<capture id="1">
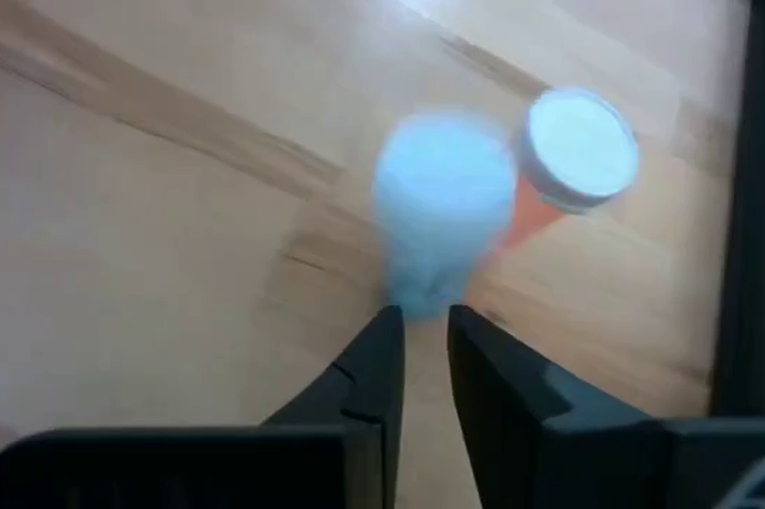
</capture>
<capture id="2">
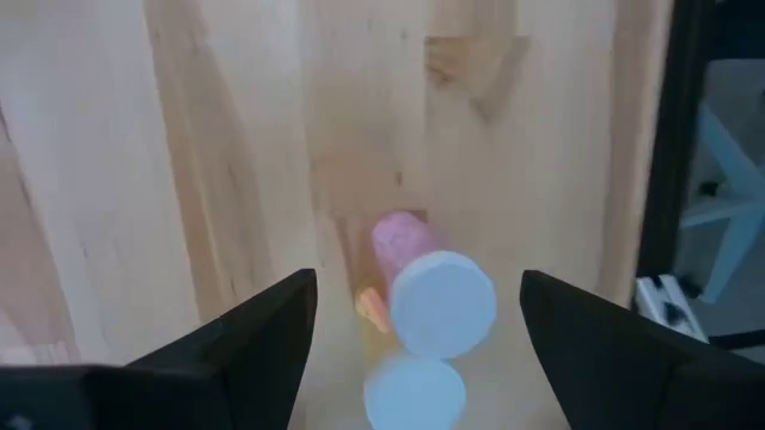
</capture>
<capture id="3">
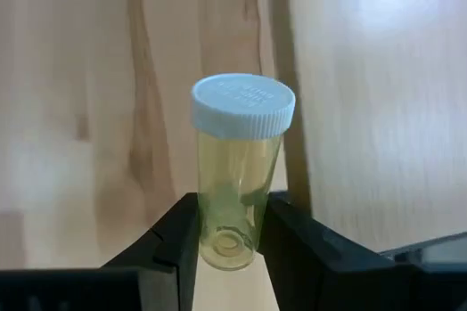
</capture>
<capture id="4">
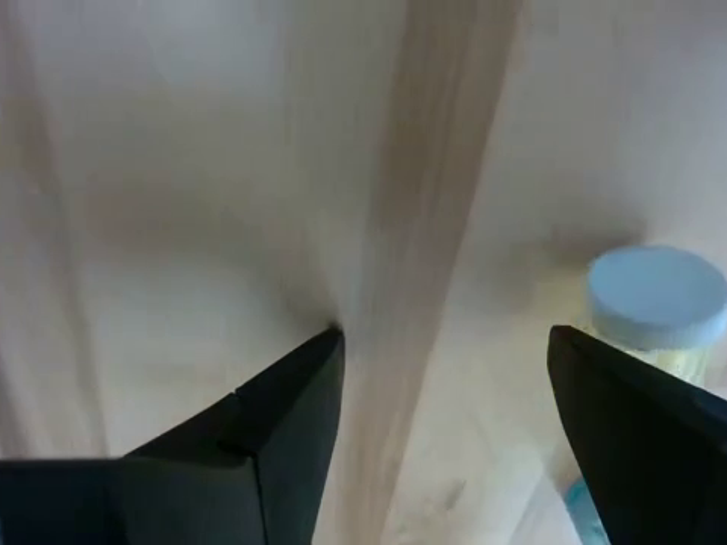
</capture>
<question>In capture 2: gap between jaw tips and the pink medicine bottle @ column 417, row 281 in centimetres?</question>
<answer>2.0 cm.</answer>
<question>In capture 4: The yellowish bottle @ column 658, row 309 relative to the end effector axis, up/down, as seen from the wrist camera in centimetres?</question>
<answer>Up 1.7 cm.</answer>
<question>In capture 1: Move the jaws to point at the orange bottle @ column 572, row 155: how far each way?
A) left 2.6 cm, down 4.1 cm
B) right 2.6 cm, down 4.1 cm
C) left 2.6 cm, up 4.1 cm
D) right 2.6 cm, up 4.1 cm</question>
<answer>D) right 2.6 cm, up 4.1 cm</answer>
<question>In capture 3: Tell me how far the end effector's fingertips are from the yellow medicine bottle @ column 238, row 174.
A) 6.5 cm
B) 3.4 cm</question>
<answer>B) 3.4 cm</answer>
